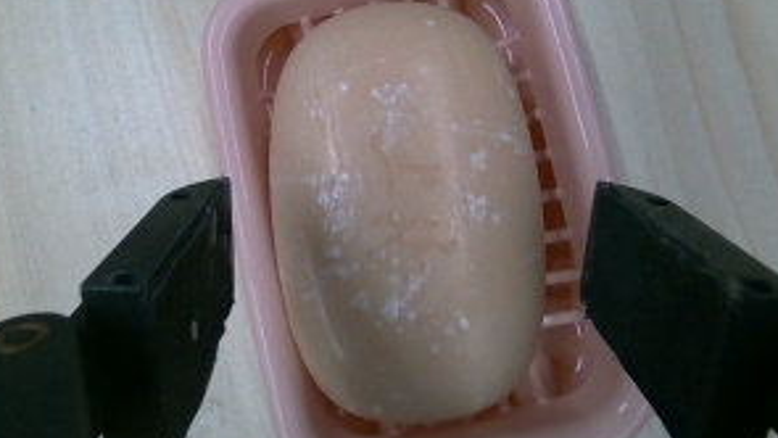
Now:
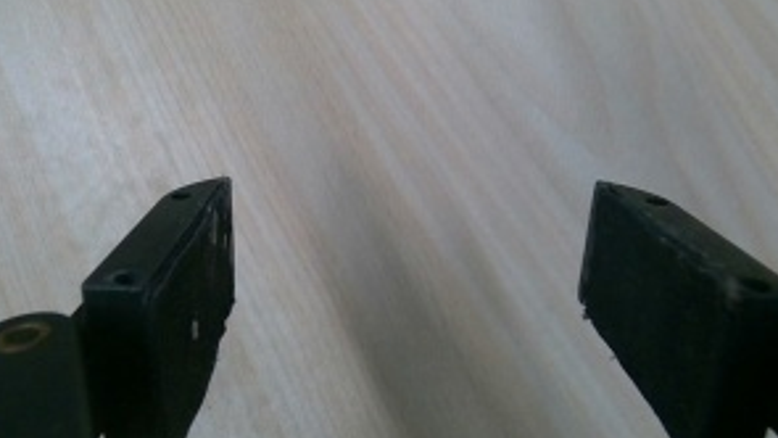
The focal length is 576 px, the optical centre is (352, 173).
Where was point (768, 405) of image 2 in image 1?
on the gripper
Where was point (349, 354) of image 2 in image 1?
out of view
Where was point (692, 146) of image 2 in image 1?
out of view
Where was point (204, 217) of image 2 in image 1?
on the gripper
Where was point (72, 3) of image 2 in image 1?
out of view
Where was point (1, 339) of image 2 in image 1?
on the gripper
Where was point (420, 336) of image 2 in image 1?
out of view
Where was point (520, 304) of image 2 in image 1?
out of view
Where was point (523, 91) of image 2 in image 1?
out of view
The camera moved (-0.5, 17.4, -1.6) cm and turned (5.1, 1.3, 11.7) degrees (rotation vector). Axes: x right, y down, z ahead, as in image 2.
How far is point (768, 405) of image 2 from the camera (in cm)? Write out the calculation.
Same point in image 1: it moves with the camera, so can't triangulate
Estimated depth: about 6.2 cm
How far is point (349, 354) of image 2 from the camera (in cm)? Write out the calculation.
Same point in image 1: out of view, so can't triangulate
Estimated depth: about 14.2 cm
